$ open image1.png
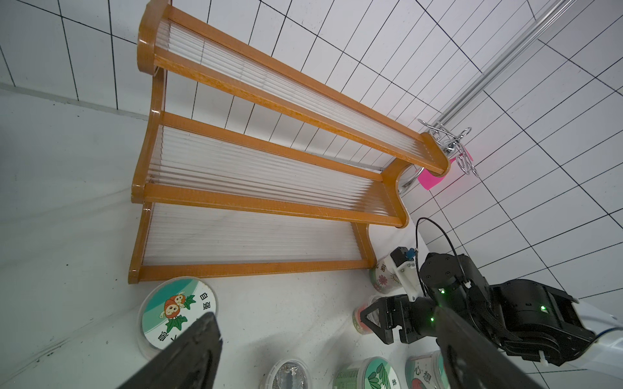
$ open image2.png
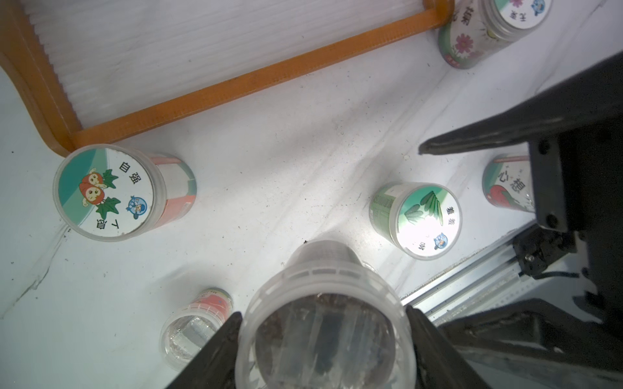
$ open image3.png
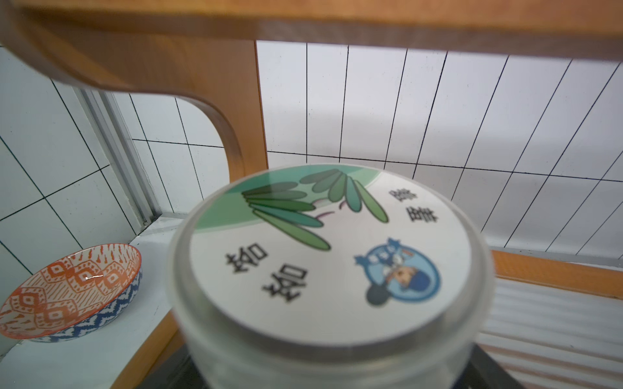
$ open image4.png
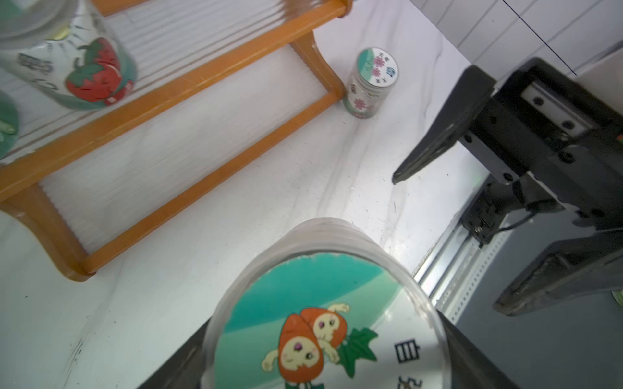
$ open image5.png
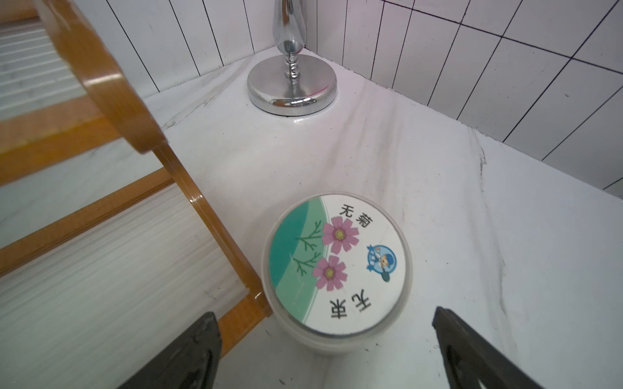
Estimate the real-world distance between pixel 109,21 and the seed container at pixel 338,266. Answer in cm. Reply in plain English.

Estimated: 45.0 centimeters.

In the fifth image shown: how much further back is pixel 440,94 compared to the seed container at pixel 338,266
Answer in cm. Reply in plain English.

Looks like 26.7 centimeters.

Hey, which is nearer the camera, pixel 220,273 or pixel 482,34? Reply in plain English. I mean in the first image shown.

Pixel 220,273 is the nearer one.

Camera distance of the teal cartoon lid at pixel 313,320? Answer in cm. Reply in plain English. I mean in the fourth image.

Somewhere near 6.6 centimeters.

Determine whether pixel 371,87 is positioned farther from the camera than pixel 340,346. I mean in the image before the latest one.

yes

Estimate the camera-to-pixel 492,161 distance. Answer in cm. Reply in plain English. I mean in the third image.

The camera is 32.0 centimeters from pixel 492,161.

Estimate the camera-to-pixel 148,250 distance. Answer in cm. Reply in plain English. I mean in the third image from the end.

Approximately 36.4 centimeters.

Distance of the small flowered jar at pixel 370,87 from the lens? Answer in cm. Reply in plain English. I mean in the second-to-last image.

36.5 centimeters, roughly.

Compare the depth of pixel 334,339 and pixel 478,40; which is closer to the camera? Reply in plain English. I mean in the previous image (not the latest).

Pixel 334,339 is closest.

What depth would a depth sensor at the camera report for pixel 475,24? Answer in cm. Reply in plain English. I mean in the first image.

57.9 centimeters.

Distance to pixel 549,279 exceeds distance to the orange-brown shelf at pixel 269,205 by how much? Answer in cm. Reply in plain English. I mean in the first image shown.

Around 25.3 centimeters, I think.

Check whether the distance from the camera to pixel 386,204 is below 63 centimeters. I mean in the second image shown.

yes

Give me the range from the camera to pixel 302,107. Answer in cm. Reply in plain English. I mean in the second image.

The camera is 29.3 centimeters from pixel 302,107.

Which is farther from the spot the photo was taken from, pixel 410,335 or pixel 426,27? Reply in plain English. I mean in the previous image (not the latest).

It's pixel 426,27.

